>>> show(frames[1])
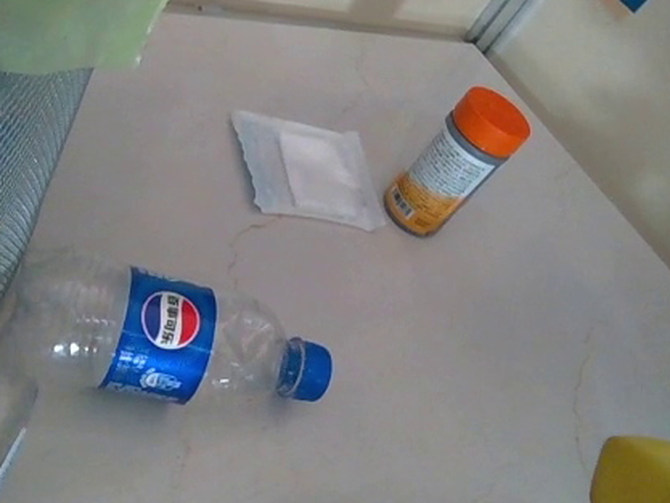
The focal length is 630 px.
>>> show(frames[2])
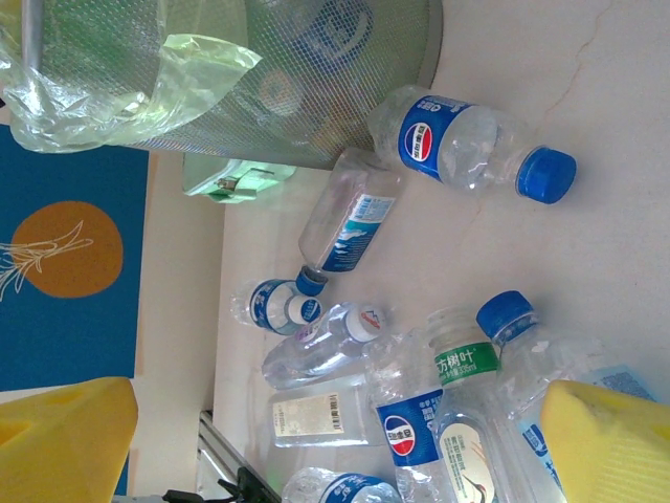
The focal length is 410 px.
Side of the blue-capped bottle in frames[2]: right.
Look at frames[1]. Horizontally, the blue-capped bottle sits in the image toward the left.
